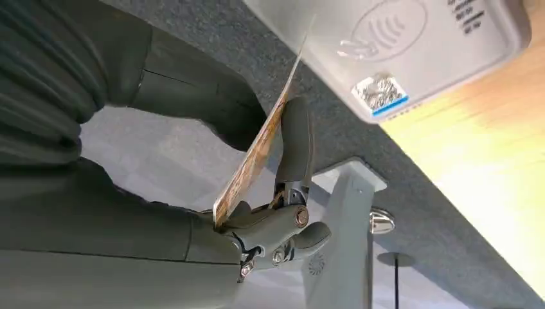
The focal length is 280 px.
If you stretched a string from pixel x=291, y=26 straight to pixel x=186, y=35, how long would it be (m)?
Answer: roughly 0.999m
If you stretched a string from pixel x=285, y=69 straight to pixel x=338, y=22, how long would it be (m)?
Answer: roughly 0.967m
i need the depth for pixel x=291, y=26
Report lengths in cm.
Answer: roughly 13.7cm
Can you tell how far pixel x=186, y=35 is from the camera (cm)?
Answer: roughly 100.4cm
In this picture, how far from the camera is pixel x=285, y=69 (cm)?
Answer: roughly 105.8cm
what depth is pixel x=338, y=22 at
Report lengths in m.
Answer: roughly 0.129m
